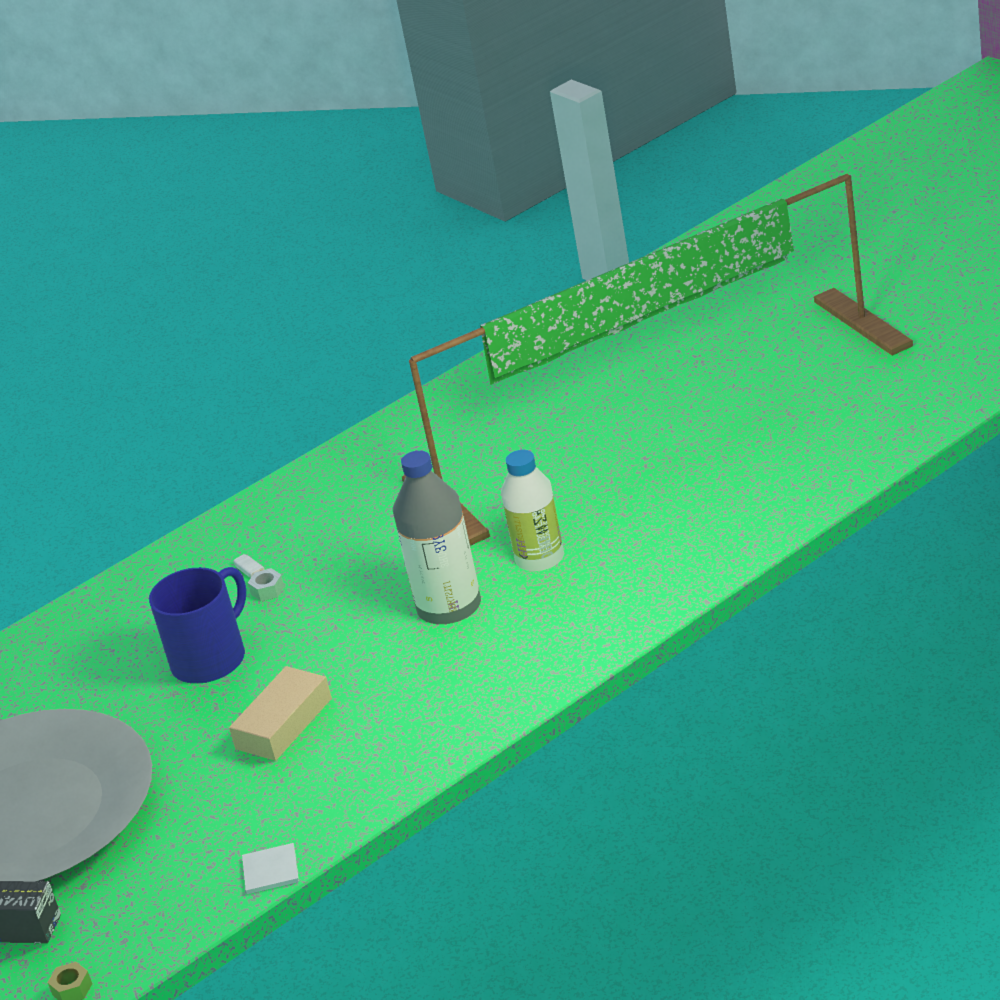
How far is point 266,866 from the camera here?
2327 millimetres

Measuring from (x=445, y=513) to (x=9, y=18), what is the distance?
3.02 meters

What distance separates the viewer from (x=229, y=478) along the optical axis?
4.06 metres

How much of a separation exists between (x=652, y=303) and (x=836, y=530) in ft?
1.11

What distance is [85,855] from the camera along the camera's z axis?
235.8 centimetres

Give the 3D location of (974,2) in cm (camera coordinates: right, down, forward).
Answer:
(88.3, -92.6, 463.2)

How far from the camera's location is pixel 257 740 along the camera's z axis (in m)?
2.45

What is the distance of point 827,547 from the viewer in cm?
262.6

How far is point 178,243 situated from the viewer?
15.613ft

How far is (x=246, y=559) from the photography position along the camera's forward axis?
8.967 feet

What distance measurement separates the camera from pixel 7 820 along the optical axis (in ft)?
8.03

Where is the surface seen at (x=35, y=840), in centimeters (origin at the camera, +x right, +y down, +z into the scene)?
(-45.1, 33.0, 241.5)

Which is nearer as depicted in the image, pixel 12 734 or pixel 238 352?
pixel 12 734

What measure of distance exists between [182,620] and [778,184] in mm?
1119

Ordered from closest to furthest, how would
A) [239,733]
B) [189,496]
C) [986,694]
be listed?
[239,733] → [986,694] → [189,496]

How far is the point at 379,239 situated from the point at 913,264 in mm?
1783
